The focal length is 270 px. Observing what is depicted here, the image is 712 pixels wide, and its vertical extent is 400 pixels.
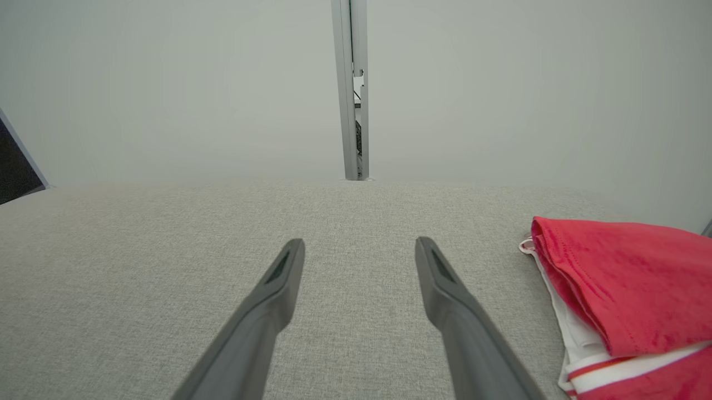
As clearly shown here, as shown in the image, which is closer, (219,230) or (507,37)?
(219,230)

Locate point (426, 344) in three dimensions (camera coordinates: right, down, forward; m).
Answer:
(0.049, 0.085, 0.189)

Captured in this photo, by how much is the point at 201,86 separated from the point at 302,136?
0.870ft

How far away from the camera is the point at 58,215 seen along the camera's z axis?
1.301 ft

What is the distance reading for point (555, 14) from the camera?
499 millimetres

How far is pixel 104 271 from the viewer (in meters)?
0.268

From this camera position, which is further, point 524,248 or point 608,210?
point 608,210

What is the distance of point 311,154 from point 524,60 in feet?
1.676

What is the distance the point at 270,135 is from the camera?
27.39 inches

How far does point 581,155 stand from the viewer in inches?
24.39

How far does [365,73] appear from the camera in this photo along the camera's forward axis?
1.995 ft

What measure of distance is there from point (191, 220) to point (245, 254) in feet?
0.415

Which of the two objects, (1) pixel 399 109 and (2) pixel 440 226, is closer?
(2) pixel 440 226

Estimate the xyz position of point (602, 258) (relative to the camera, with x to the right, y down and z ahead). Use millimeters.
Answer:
(178, 26, 191)

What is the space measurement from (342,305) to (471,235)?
6.37 inches

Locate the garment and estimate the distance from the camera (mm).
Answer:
(628, 299), 161 mm

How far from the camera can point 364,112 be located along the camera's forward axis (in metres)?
0.654

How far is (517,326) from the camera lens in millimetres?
199
